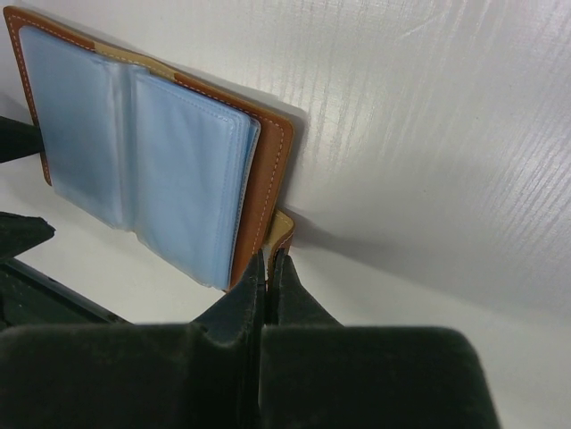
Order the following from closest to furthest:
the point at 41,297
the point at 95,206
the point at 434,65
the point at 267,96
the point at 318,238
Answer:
the point at 434,65 < the point at 267,96 < the point at 318,238 < the point at 95,206 < the point at 41,297

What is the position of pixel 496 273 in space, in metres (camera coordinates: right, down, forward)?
(0.080, 0.022, 0.133)

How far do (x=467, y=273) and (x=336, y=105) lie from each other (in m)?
0.083

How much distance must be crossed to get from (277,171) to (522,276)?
0.331 feet

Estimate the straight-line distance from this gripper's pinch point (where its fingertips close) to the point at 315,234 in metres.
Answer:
0.024

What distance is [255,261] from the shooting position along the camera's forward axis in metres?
0.134

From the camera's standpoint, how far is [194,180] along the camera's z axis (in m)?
0.157

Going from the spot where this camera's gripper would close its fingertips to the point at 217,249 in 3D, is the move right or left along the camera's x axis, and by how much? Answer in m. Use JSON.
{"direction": "left", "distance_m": 0.028}

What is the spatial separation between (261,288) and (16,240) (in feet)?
0.406

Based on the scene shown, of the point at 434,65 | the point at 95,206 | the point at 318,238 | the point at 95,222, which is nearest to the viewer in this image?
the point at 434,65

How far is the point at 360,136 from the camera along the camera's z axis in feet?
0.425

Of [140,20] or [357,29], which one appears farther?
[140,20]

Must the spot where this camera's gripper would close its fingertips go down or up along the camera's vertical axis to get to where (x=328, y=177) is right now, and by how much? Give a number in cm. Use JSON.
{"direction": "up", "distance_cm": 3.5}

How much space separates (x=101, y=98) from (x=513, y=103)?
0.538 feet

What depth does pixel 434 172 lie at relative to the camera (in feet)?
0.409

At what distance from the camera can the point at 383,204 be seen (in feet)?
0.455

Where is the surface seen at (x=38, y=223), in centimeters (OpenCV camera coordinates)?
(-11.3, 0.3, 15.7)

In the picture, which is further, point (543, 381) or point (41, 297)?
point (41, 297)

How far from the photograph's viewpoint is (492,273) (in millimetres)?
133

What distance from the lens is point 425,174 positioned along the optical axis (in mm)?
126

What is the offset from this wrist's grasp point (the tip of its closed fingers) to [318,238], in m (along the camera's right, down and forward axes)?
(0.020, -0.010, 0.010)

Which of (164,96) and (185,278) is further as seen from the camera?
(185,278)

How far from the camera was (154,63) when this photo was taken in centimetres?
14.8

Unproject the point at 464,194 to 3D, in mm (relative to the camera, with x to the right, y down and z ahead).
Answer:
(63, -8, 124)

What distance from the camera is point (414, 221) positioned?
0.136 m

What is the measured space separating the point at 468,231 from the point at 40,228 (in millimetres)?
182

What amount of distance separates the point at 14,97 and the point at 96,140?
0.077 meters
